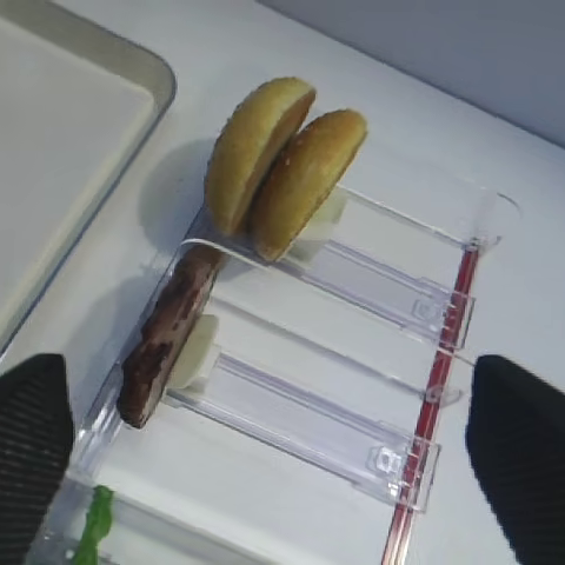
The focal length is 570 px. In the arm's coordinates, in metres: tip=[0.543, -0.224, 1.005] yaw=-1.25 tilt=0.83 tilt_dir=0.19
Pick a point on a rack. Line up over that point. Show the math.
Rack: pixel (365, 296)
Where the gripper would land: (212, 492)
Error right in the image ≈ 0.091 m
Error up in the image ≈ 0.117 m
Image right, in the arm's axes = (cos(yaw), sin(yaw)) = (cos(-1.25), sin(-1.25)) = (0.315, -0.949)
Image up, in the arm's axes = (-sin(yaw), cos(yaw)) = (0.949, 0.315)
Move = error right × image right + error up × image up = 0.091 × (0.315, -0.949) + 0.117 × (0.949, 0.315) = (0.140, -0.050) m
New position = tip + move = (0.543, -0.224) + (0.140, -0.050) = (0.683, -0.274) m
Distance to move = √(0.140² + (-0.050)²) = 0.149 m
Lined up before the move (within 0.02 m)? 0.149 ≥ 0.02, so no
